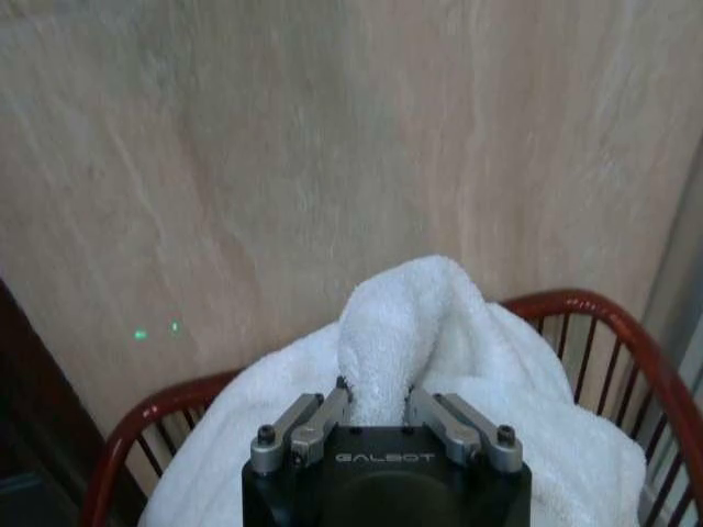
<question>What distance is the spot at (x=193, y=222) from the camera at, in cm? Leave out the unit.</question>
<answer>24.0</answer>
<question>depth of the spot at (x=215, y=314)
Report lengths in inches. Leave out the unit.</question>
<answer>10.7</answer>
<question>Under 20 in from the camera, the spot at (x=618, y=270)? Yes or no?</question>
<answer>Yes.</answer>
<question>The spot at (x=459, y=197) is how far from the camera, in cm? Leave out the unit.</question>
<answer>26.0</answer>
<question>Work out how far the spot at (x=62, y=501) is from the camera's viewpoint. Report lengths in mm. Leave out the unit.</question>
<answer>308</answer>
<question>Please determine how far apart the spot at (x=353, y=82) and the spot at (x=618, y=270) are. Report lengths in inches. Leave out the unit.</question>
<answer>10.3</answer>
